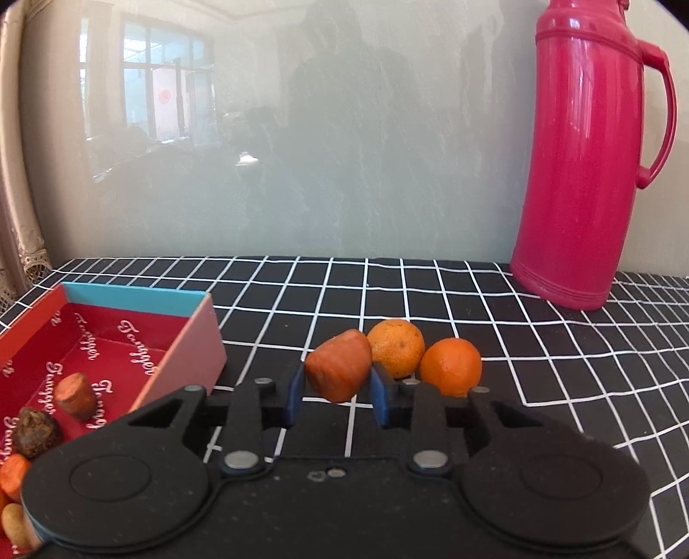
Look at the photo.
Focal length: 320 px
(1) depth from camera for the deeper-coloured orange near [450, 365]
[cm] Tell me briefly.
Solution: Around 17.3 centimetres.
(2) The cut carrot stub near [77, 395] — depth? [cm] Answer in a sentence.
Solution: That's 14.6 centimetres.
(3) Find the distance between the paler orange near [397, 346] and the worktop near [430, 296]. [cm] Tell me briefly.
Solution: About 11.6 centimetres apart.
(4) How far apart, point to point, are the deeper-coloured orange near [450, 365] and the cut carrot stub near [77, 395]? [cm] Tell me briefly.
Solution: About 23.3 centimetres.
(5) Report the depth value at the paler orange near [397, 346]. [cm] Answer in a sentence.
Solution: The camera is 19.0 centimetres from the paler orange near [397, 346].
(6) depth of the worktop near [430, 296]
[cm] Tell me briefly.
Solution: Roughly 29.1 centimetres from the viewpoint.
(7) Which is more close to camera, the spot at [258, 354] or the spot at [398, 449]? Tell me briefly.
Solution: The spot at [398, 449], I think.
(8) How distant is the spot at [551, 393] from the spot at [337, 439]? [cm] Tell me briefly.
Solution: Roughly 15.2 centimetres.
